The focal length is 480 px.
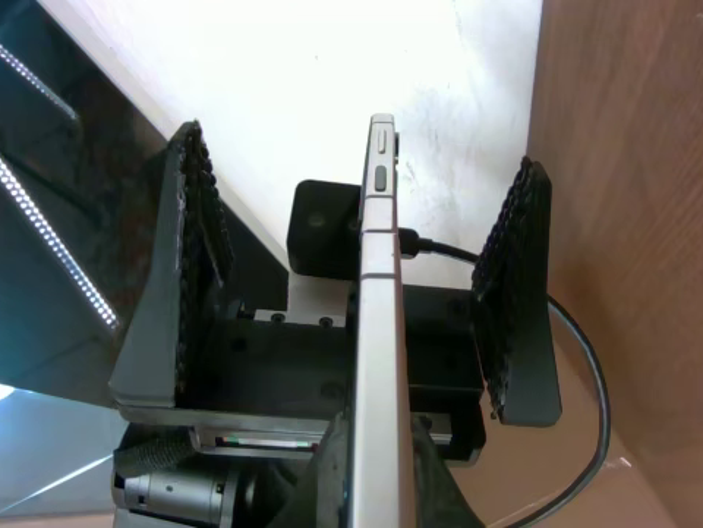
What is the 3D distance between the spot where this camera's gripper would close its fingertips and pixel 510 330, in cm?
6.7

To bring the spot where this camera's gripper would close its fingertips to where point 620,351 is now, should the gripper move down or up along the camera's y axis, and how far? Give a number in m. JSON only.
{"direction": "down", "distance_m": 0.095}

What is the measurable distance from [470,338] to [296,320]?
75 mm

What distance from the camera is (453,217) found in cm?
72.4

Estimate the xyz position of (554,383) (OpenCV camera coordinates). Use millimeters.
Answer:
(63, 37, 143)

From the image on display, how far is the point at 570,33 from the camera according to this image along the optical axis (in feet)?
1.424

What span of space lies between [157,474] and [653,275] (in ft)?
1.657

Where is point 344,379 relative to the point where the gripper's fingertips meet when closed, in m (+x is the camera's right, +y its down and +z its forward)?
(-0.009, 0.005, 0.068)

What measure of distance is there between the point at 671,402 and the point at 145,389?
0.673m

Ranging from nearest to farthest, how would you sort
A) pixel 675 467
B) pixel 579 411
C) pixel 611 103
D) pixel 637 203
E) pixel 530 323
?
1. pixel 530 323
2. pixel 611 103
3. pixel 637 203
4. pixel 675 467
5. pixel 579 411

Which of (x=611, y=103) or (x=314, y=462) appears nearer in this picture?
(x=314, y=462)

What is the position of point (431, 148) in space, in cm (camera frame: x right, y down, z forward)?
(9.8, -14.0, 57.5)

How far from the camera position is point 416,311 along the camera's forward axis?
0.191 metres

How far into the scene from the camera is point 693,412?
54.7 centimetres

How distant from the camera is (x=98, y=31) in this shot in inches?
13.28

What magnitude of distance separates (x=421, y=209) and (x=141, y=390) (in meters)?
0.569

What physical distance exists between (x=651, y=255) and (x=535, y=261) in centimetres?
43.2

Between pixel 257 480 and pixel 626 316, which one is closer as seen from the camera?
pixel 257 480

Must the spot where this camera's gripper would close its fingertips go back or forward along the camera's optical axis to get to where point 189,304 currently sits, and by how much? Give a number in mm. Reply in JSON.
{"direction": "forward", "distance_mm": 46}

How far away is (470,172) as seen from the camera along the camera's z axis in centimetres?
64.4

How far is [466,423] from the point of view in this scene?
170 millimetres

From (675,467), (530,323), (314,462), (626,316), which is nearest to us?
(314,462)

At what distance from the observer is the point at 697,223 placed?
15.18 inches

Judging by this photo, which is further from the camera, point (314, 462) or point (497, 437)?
point (497, 437)

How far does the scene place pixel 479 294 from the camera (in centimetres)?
18.3

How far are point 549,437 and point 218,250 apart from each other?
2.875ft

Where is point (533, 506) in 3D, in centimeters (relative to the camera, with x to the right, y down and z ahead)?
(33.0, 43.7, 83.1)
